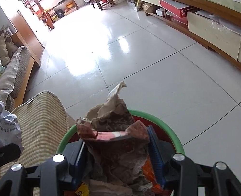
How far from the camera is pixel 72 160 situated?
0.078m

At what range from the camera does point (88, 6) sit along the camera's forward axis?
3.337m

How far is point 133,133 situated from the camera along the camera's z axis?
0.095 meters

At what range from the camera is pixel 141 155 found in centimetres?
9.9

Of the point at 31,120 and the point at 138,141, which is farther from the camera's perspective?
the point at 31,120

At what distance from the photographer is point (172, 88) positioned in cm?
83.2

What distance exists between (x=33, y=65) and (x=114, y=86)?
138.8 centimetres

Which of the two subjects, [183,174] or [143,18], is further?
[143,18]

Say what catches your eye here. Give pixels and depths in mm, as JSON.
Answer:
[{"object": "crumpled brown wrapper", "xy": [115, 158], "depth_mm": 96}]

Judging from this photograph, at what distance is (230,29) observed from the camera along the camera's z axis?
582 millimetres

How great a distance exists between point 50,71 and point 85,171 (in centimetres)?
167.8

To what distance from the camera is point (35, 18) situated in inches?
91.40

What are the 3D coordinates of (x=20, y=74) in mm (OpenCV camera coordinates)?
(-955, -216, 1154)

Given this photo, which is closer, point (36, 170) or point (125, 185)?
point (36, 170)

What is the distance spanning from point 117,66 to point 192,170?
1112 millimetres

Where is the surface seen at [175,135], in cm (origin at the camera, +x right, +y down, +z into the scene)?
(9.3, 6.5, 23.4)

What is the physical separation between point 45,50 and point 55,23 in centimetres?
181.0

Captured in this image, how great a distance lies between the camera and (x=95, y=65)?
1261 mm
